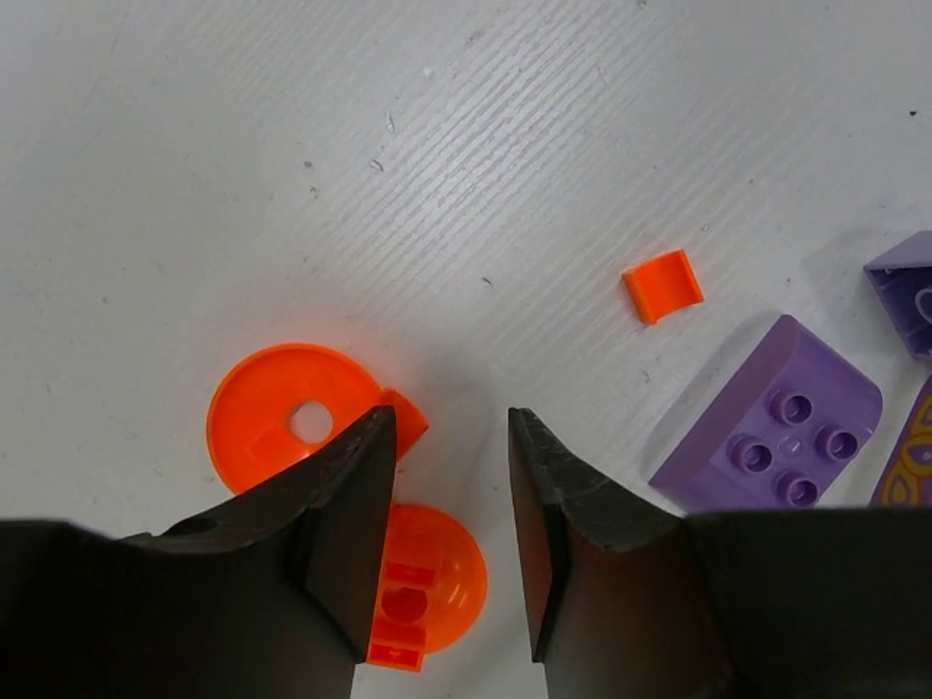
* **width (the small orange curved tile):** 2cm
